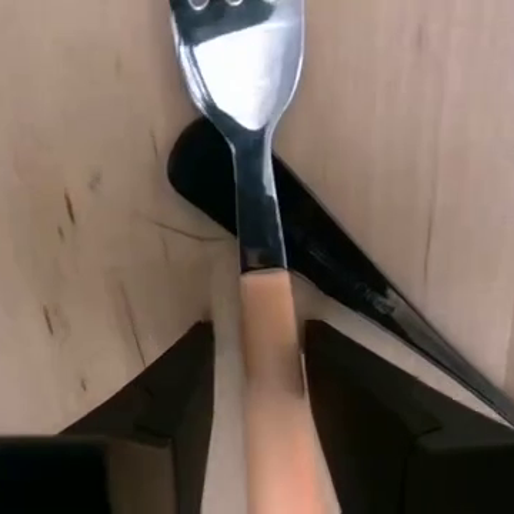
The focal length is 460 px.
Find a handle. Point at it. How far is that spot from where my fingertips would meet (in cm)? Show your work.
Where the fingertips would meet: pixel (266, 336), depth ≈ 10.9 cm
Handle: pixel (279, 433), depth ≈ 9.3 cm
Ahead = object depth - fingertip depth = 9.3 - 10.9 = -1.6 cm
Right of the fingertips ≈ 0.1 cm
Down from the fingertips ≈ 1.7 cm
Distance = sqrt(ahead^2 + right^2 + down^2) = sqrt((-1.6)^2 + 0.1^2 + 1.7^2) = 2.3 cm
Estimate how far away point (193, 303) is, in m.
0.095
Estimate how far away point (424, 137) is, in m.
0.082
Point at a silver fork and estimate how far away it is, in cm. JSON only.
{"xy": [239, 36], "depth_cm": 7.5}
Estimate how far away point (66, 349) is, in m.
0.103
